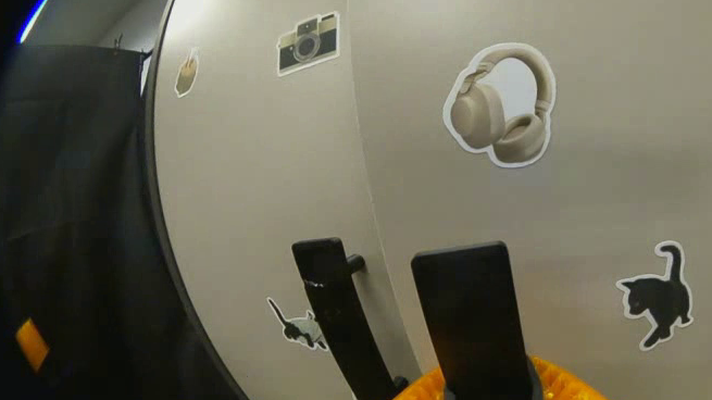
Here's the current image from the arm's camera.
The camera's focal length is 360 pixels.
<question>In this picture, how far from the camera is the spot at pixel (x=234, y=126)? (in cm) Tell me briefly.</question>
<answer>The spot at pixel (x=234, y=126) lies at roughly 24.9cm from the camera.</answer>
<question>In this picture, how far from the camera is the spot at pixel (x=236, y=157)? (in cm) Tell me briefly.</question>
<answer>The spot at pixel (x=236, y=157) lies at roughly 25.2cm from the camera.</answer>
<question>In this picture, how far from the camera is the spot at pixel (x=539, y=192)? (in cm) Tell me briefly.</question>
<answer>The spot at pixel (x=539, y=192) lies at roughly 14.1cm from the camera.</answer>
<question>In this picture, how far from the camera is the spot at pixel (x=478, y=194)? (in cm) Tell me briefly.</question>
<answer>The spot at pixel (x=478, y=194) lies at roughly 15.5cm from the camera.</answer>
